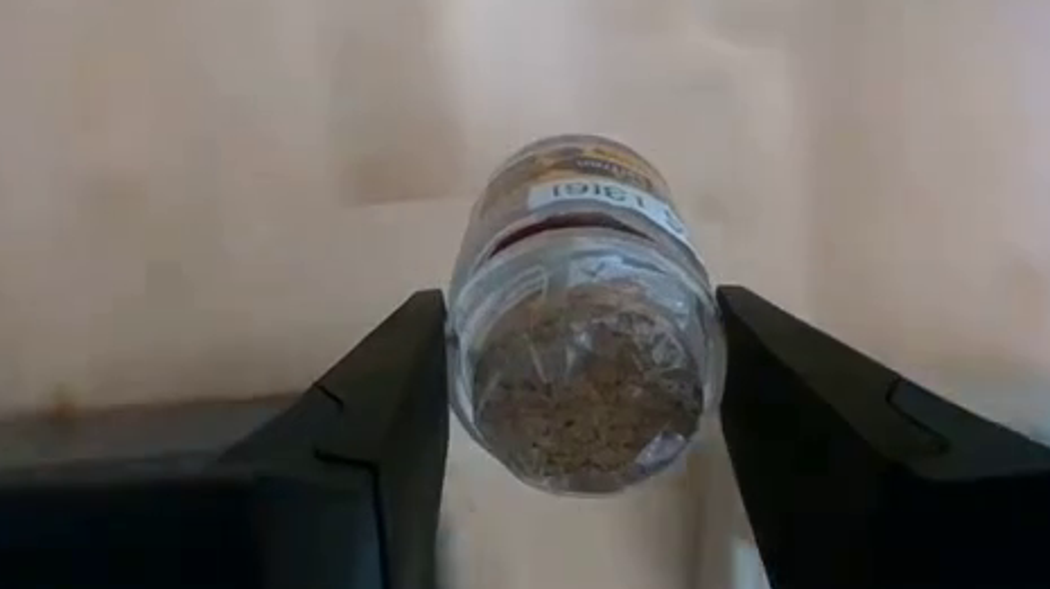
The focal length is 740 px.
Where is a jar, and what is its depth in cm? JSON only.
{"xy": [588, 321], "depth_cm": 9.2}
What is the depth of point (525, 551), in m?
0.308
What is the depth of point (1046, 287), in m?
0.330
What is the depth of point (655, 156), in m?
0.298
